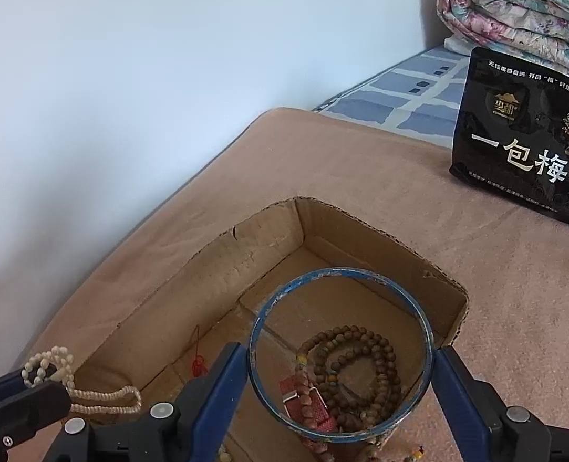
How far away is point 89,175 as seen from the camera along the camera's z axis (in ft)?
1.087

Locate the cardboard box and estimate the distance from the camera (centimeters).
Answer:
(207, 275), 24.7 centimeters

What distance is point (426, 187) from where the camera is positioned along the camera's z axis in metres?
0.329

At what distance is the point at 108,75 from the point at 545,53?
95.2cm

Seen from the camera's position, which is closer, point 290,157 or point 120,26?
point 120,26

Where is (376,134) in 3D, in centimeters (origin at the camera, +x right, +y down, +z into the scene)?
(12.1, -13.3, 41.3)

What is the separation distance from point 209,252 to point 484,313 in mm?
224

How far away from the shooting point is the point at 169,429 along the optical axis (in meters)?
0.069

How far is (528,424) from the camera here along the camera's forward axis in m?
0.052

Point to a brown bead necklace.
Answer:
(366, 358)

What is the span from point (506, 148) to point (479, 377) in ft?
0.742

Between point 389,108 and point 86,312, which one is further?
point 389,108

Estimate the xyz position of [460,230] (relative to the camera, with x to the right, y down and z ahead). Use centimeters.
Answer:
(17.0, -0.3, 28.0)

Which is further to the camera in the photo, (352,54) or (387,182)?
(352,54)

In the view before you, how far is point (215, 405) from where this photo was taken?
0.272ft

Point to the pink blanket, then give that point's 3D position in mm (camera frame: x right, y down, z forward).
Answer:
(518,317), at (187, 67, 203)

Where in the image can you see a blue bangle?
(281,295)

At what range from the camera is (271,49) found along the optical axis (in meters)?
0.454

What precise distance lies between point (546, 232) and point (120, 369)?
0.414 meters

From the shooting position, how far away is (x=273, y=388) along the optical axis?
211mm

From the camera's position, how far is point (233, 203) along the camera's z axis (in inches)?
14.76
